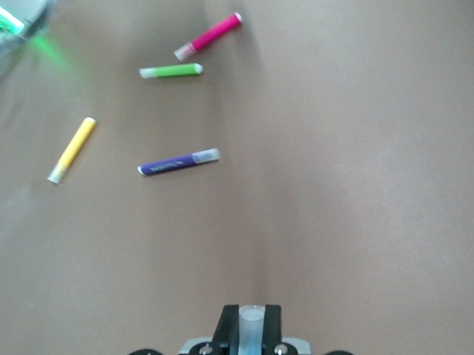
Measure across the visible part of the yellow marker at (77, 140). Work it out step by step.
True span ≈ 13.2 cm
Edges: (52, 181), (92, 118)
Span in the image = sqrt((92 - 52)^2 + (181 - 118)^2) = 75 px
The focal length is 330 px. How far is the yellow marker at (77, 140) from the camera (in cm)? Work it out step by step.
Distance from the camera = focal length * true span / span in the image = 330 * 13.2 / 75 = 58.1 cm
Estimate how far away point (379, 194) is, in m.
0.361
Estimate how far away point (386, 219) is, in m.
0.347
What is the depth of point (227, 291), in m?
0.378
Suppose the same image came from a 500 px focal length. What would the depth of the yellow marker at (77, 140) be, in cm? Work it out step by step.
Distance from the camera = focal length * true span / span in the image = 500 * 13.2 / 75 = 88.0 cm
